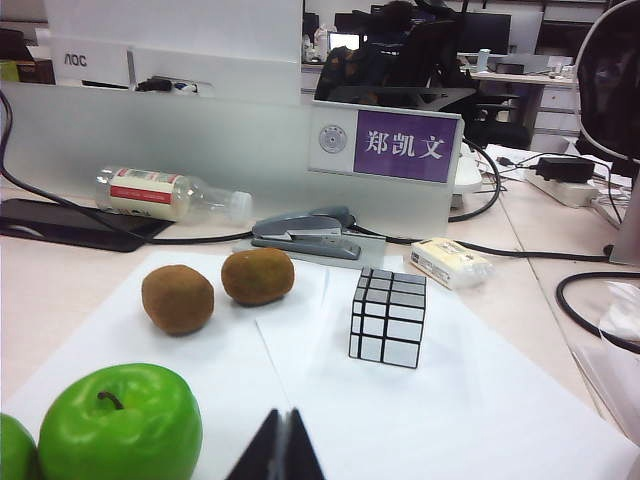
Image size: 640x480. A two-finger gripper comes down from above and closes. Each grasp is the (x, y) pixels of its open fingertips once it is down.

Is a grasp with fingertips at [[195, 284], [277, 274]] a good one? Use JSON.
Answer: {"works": false, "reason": "finger_hits_object"}

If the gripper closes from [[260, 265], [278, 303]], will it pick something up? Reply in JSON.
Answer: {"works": true}

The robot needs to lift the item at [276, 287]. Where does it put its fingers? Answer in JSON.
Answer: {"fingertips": [[216, 290], [297, 277]]}

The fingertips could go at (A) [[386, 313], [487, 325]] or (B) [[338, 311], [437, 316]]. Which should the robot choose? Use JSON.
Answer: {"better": "B", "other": "finger_hits_object"}

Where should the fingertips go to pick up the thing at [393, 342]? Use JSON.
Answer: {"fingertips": [[342, 309], [434, 323]]}

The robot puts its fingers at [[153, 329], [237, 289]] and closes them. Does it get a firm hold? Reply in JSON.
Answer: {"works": false, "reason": "blocked"}

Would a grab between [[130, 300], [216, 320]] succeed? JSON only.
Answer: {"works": true}

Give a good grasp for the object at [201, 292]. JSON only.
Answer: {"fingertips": [[131, 328], [218, 288]]}

